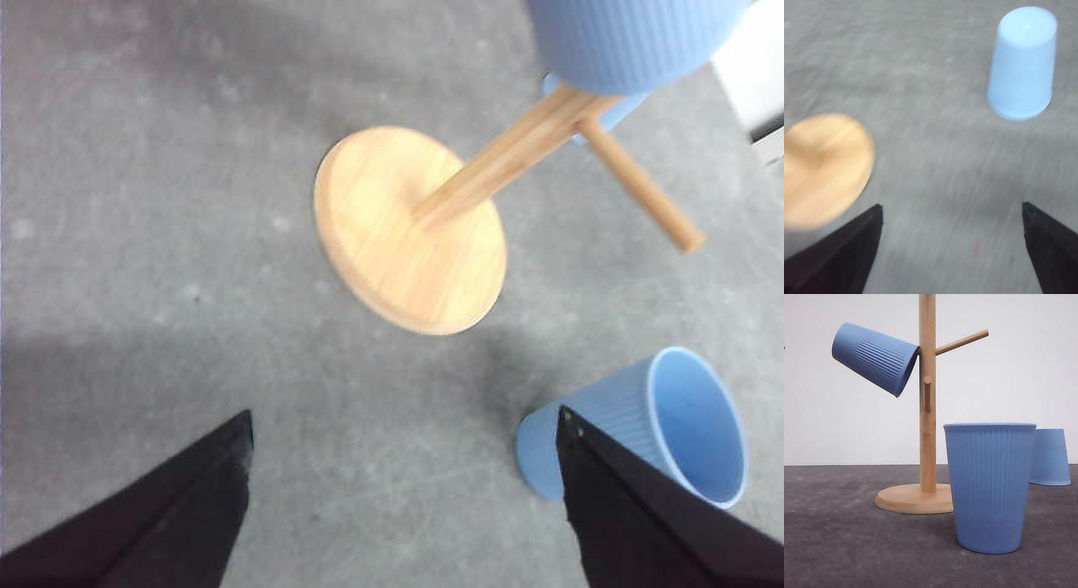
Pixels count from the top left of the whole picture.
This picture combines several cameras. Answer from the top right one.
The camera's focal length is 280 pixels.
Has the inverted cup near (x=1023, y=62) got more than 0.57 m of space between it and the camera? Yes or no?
no

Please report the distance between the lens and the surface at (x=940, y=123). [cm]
roughly 37.1 cm

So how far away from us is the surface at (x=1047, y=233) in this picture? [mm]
roughly 94 mm

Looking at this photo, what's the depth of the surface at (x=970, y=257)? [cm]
roughly 28.9 cm

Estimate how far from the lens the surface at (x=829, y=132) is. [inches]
roughly 15.0 in

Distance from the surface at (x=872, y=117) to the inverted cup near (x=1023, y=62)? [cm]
roughly 21.8 cm

